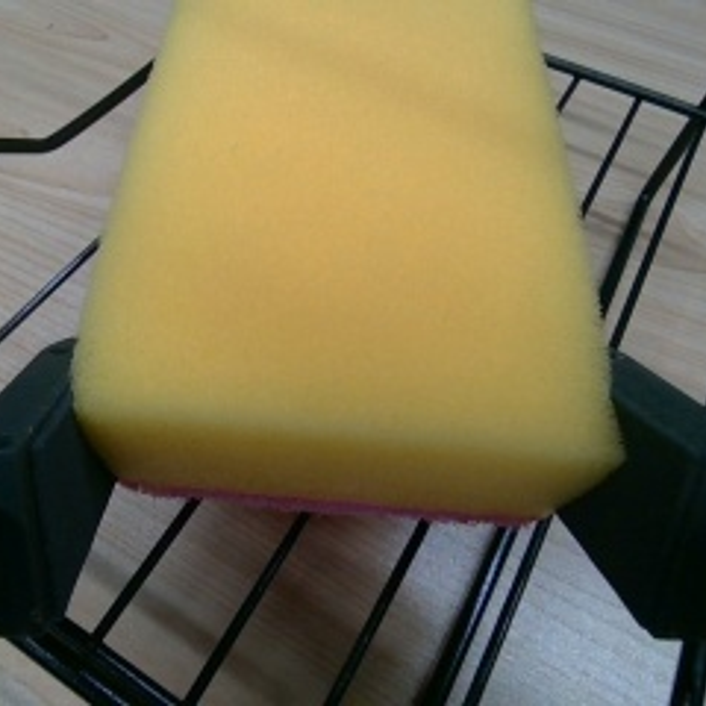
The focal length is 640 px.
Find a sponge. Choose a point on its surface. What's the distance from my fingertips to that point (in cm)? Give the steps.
Where the fingertips would meet: pixel (323, 389), depth ~ 11.2 cm
Sponge: pixel (339, 360), depth ~ 7.4 cm
Ahead = object depth - fingertip depth = 7.4 - 11.2 = -3.8 cm
Right of the fingertips ~ -0.1 cm
Down from the fingertips ~ -0.6 cm
Distance = sqrt(ahead**2 + right**2 + down**2) = sqrt((-3.8)**2 + (-0.1)**2 + (-0.6)**2) = 3.8 cm
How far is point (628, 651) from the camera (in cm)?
12.9
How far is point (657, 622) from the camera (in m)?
0.071
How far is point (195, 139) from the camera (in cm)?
8.9
